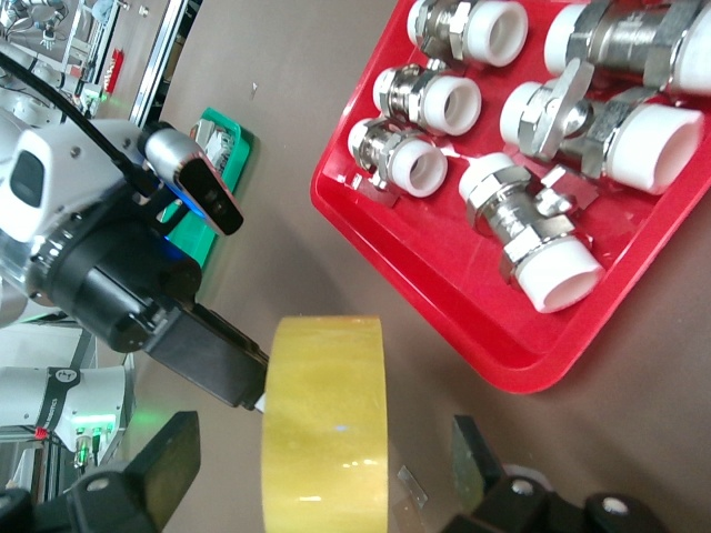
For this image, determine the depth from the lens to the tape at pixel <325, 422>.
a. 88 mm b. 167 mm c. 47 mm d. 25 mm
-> b.
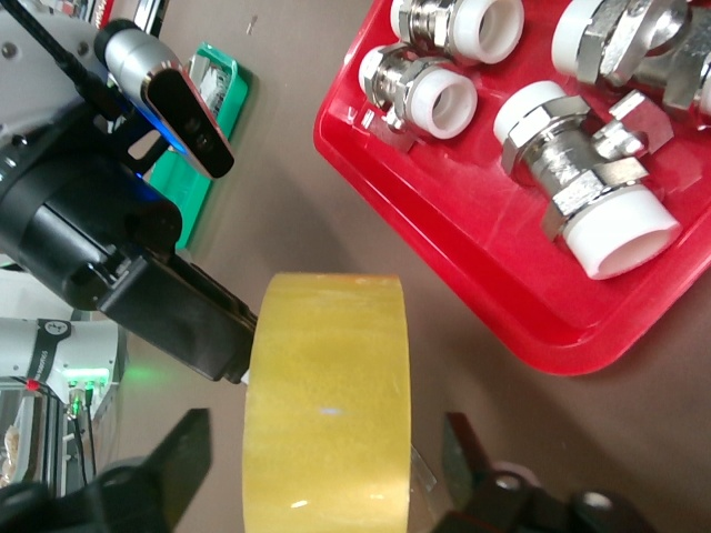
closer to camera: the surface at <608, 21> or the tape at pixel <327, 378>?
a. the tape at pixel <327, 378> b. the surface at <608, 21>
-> a.
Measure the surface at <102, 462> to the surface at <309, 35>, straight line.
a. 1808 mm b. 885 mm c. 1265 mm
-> b.
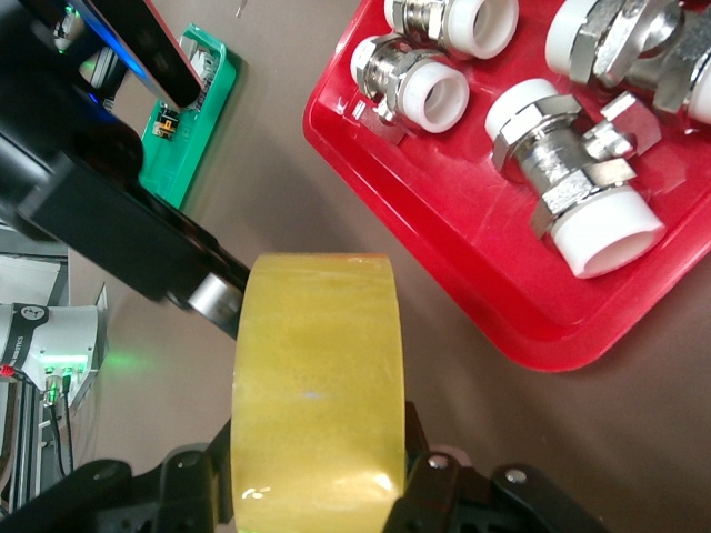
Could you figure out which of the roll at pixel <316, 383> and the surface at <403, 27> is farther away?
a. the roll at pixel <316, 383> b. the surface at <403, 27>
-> b.
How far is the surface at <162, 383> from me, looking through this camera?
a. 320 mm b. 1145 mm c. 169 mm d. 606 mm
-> d.
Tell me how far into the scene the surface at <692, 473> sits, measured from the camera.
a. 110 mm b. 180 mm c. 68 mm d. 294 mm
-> b.
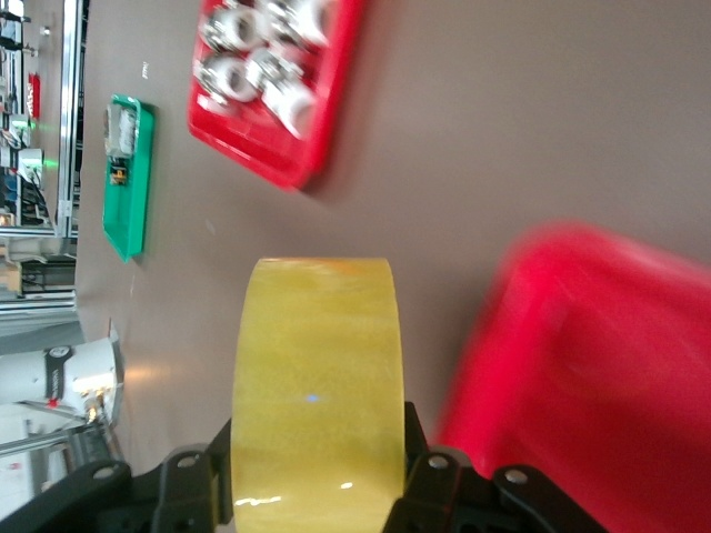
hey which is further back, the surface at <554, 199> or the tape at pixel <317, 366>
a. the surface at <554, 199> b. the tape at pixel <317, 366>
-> a.
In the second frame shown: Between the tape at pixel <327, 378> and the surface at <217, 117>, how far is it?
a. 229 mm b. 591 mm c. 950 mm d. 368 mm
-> b.
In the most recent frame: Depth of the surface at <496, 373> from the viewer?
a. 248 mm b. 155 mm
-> a.
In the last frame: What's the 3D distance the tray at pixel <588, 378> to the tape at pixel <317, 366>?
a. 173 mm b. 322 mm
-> a.
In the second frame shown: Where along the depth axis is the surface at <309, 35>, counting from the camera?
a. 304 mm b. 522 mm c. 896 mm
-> b.
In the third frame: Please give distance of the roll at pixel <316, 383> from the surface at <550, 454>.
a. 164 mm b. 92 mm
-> a.
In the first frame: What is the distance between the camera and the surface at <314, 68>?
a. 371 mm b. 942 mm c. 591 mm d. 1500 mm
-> c.
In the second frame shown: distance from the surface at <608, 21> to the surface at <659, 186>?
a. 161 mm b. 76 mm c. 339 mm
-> b.
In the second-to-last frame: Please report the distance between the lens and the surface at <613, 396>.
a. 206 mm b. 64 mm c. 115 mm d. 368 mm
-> a.
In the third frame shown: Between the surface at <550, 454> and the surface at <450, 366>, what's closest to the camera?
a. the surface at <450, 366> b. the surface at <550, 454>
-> b.
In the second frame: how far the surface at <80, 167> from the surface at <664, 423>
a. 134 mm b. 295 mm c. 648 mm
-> b.
